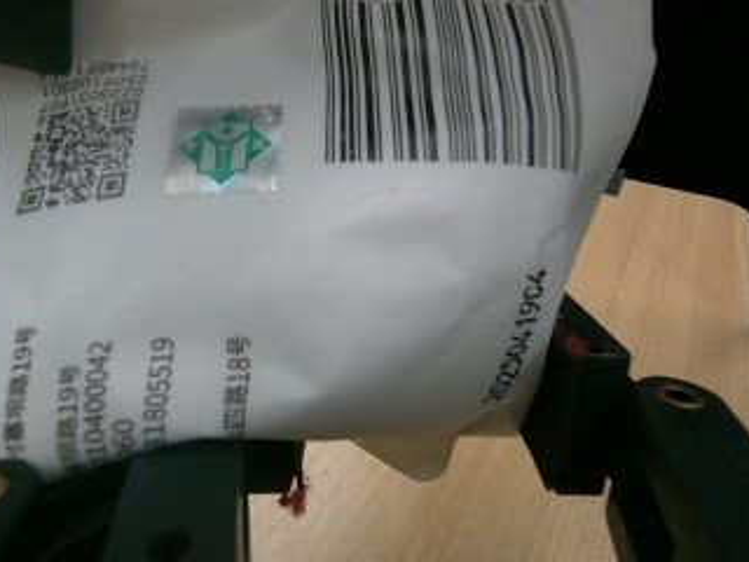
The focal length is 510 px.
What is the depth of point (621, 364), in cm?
6.8
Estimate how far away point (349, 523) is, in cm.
17.1
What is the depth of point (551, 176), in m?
0.059
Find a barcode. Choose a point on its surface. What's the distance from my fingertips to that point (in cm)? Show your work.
Where the fingertips would meet: at (402, 310), depth ≈ 11.2 cm
Barcode: at (452, 85), depth ≈ 5.8 cm
Forward = object depth - fingertip depth = 5.8 - 11.2 = -5.4 cm
Right of the fingertips ≈ 0.1 cm
Down from the fingertips ≈ -2.9 cm
Straight-line distance = √(forward² + right² + down²) = √((-5.4)² + 0.1² + (-2.9)²) = 6.1 cm
